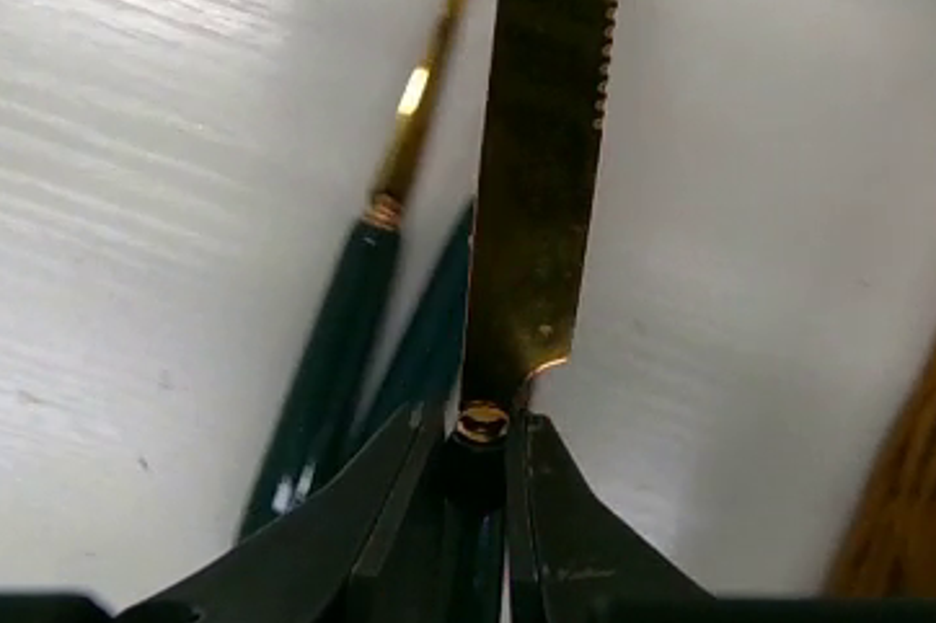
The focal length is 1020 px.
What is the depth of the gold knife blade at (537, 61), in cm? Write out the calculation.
Physical size ≈ 1.5 cm
Endpoints: (493, 57), (606, 68)
Size in the image = √((606 - 493)² + (68 - 57)²) = 114 px
Depth = focal length · physical size / size in the image = 1020 · 1.5 / 114 = 13.4 cm
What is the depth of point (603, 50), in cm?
13.2
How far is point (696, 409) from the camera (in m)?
0.22
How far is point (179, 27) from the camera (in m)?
0.18
